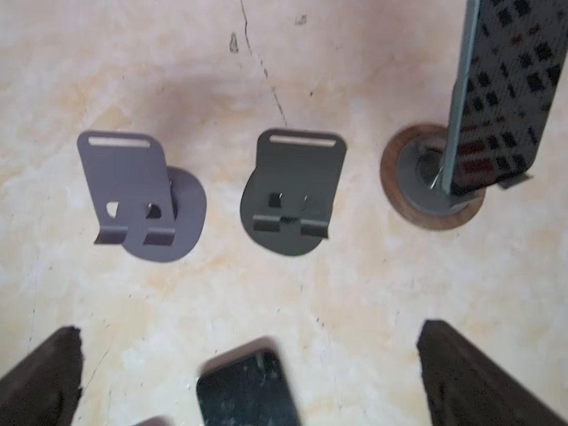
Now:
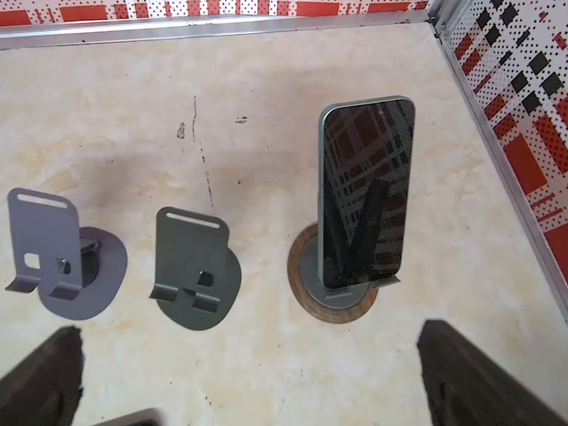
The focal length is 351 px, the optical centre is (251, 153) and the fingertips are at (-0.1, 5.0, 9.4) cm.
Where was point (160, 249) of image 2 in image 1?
[258, 178]
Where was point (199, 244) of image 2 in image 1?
[311, 166]
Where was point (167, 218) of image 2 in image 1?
[270, 142]
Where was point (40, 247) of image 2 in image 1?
[124, 194]
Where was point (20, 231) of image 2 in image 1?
[99, 179]
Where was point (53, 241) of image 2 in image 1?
[139, 184]
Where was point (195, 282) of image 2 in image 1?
[299, 208]
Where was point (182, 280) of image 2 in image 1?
[286, 207]
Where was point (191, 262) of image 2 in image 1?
[298, 187]
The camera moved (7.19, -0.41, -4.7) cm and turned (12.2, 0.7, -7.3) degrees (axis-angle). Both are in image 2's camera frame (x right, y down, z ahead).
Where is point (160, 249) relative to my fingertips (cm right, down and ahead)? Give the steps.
Same point in image 1: (258, 178)
Lens distortion: small
With the camera's turn undone = (258, 178) rotated by (-12.2, -0.7, 7.3) degrees = (246, 256)
Shift in x = 246 - 160 = 86 px
Pixels from centre = 246 - 251 = -5 px
Depth = (focal length * move right - pixels from centre * move ahead) / shift = (351 * 7.19 - (-5) * (-4.7)) / 86 = (2523.69 - 23.5) / 86 = 2500.19 / 86 = 29.1 cm
Right of the camera ~ -7.6 cm
Down from the camera ~ 7.5 cm
From the fingertips = (right, down, depth) - fingertips = (-7.6, 7.5, 29.1) - (-0.1, 5.0, 9.4) = (-7.5, 2.5, 19.7) cm
Between the fingers? no
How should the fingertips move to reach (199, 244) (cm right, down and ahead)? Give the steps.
Same point in image 1: (311, 166)
Lens distortion: small
With the camera's turn undone = (311, 166) rotated by (-12.2, -0.7, 7.3) degrees = (301, 250)
Shift in x = 301 - 199 = 102 px
Pixels from centre = 301 - 251 = 50 px
Depth = (focal length * move right - pixels from centre * move ahead) / shift = (351 * 7.19 - 50 * (-4.7)) / 102 = (2523.69 - (-235)) / 102 = 2758.69 / 102 = 27.0 cm
Right of the camera ~ -4.0 cm
Down from the camera ~ 6.6 cm
From the fingertips = (right, down, depth) - fingertips = (-4.0, 6.6, 27.0) - (-0.1, 5.0, 9.4) = (-3.9, 1.6, 17.6) cm
Between the fingers? no
